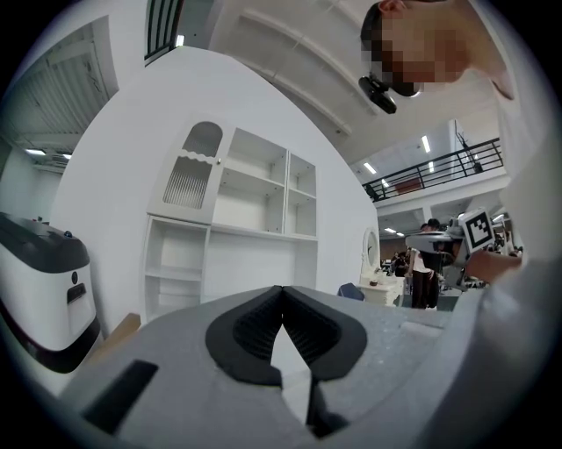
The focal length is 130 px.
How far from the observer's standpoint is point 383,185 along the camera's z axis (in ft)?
13.522

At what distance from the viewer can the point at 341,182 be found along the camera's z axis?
5.607ft

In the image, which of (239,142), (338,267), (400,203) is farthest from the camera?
(400,203)

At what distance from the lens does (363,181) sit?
510.8 centimetres

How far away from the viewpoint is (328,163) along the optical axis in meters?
1.630

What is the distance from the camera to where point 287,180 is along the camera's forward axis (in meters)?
0.860

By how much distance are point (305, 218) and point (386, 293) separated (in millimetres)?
1324

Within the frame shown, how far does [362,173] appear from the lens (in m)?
5.009

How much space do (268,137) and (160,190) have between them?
41.15 inches

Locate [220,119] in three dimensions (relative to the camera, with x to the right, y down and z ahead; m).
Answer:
(-0.371, -0.629, 0.654)

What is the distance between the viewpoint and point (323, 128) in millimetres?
4385

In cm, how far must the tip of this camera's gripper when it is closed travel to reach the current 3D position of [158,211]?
64.3

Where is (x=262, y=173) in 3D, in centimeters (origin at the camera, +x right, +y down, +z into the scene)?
(-15.7, -40.1, 104.7)

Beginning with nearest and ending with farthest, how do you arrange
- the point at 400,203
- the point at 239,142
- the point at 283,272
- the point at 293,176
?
the point at 239,142, the point at 283,272, the point at 293,176, the point at 400,203

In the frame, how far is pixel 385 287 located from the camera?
127.8 centimetres

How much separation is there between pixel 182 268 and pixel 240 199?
0.583 meters

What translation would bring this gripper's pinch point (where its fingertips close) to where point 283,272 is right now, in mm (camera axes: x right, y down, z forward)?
(7, 350, 906)

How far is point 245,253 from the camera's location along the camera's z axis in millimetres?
889

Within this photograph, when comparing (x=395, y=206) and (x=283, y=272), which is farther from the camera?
(x=395, y=206)

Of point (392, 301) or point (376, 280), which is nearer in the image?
point (392, 301)

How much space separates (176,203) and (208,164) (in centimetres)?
24.9

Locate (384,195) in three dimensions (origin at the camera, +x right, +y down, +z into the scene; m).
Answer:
(3.714, -0.966, 4.041)

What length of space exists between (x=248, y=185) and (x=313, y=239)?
0.576 m

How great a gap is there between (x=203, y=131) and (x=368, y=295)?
227.3 centimetres

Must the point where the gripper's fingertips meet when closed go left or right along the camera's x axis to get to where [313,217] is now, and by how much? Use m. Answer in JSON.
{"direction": "right", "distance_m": 0.237}

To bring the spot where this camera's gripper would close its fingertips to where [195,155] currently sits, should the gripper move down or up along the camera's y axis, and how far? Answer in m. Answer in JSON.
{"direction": "up", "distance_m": 0.388}

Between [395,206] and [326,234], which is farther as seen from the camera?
[395,206]
